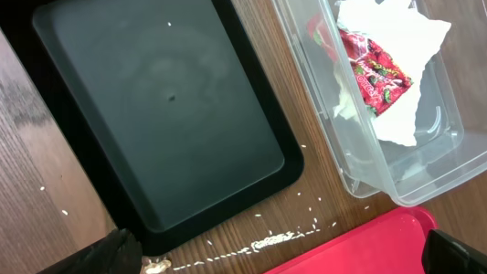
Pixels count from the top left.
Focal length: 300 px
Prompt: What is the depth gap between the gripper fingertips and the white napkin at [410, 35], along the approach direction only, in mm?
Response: 287 millimetres

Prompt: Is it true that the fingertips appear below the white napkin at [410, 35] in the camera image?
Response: yes

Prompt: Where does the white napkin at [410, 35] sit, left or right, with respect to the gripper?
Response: right

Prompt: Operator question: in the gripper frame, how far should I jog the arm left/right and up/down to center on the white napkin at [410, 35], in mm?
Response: right 148 millimetres, up 32 millimetres

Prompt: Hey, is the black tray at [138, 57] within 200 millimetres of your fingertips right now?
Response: no

